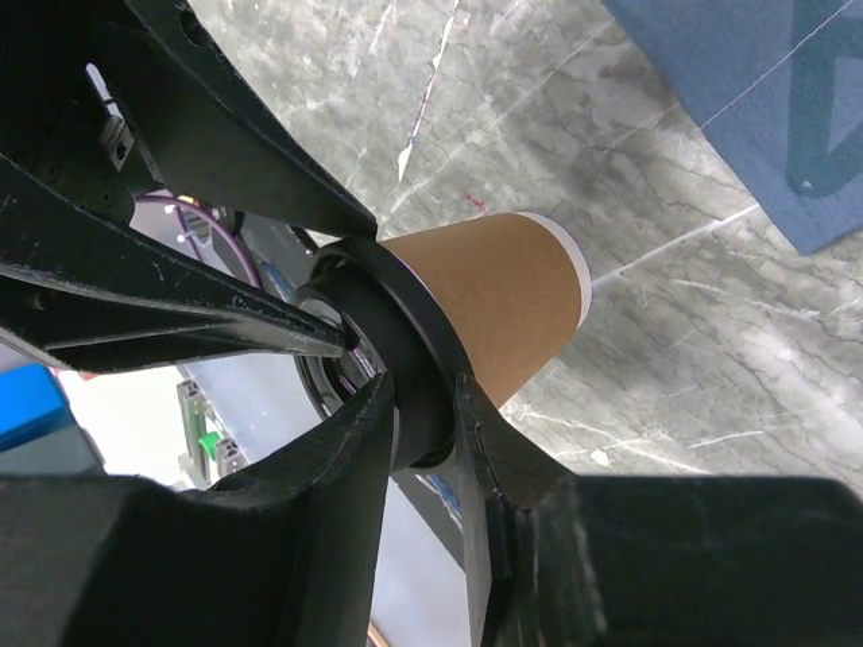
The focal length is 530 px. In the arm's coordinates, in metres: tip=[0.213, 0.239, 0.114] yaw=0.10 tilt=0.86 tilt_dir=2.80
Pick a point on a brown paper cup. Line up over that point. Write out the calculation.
Brown paper cup: at (507, 275)
Where the gripper would land: (444, 374)
Error right in the image ≈ -0.016 m, ignoring height (the point only appears right of the landing spot because of the viewpoint)
Error up in the image ≈ 0.011 m
Image right, in the arm's axes = (cos(yaw), sin(yaw)) = (cos(0.10), sin(0.10)) = (0.995, 0.100)
Image up, in the arm's axes = (-sin(yaw), cos(yaw)) = (-0.100, 0.995)
Move = error right × image right + error up × image up = -0.016 × (0.995, 0.100) + 0.011 × (-0.100, 0.995) = (-0.017, 0.009) m
Target = tip + move = (0.213, 0.239) + (-0.017, 0.009) = (0.196, 0.248) m
Length of the move = √((-0.017)² + 0.009²) = 0.019 m
Lined up before moving (within 0.02 m)? 0.019 < 0.02, so yes
